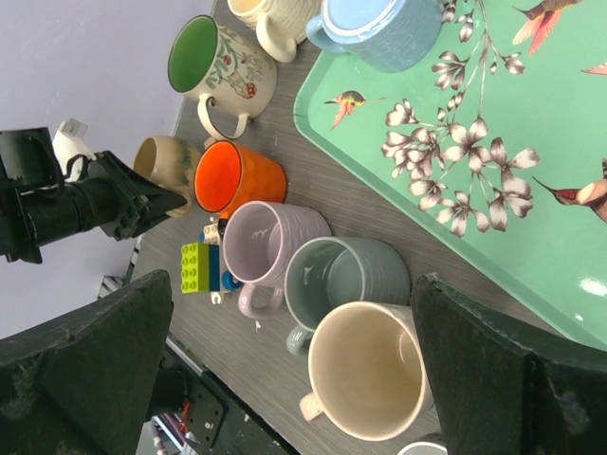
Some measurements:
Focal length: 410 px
If the blue mug at x=385, y=30 were slid right in the camera's view with the gripper held still, would the two get closer?
[a] yes
[b] no
Answer: b
If this photo were rotated 180 degrees, which would then sit nearer the bottom edge, the orange mug at x=240, y=177 or the blue mug at x=385, y=30?
[a] the blue mug
[b] the orange mug
Answer: a
Which is horizontally closer to the right edge of the image, the orange mug at x=240, y=177 or the blue mug at x=385, y=30?
[a] the orange mug
[b] the blue mug
Answer: b
